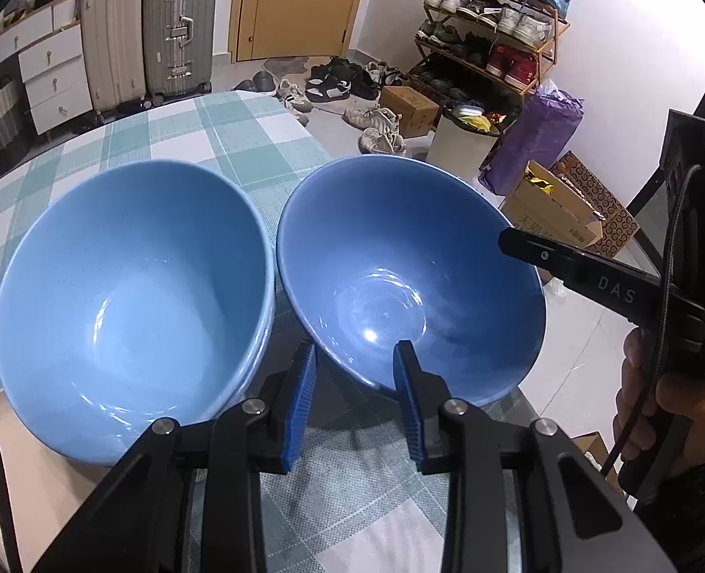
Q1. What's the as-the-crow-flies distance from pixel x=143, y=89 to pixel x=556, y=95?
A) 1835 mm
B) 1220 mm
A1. A

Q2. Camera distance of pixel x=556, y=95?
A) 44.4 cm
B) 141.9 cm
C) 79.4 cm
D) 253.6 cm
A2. C

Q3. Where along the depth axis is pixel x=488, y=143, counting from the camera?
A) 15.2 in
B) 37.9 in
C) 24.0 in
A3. B

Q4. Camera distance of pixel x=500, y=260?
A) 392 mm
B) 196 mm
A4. B

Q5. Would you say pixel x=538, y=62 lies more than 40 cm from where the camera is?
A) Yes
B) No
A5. A

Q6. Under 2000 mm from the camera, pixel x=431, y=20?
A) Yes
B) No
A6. A

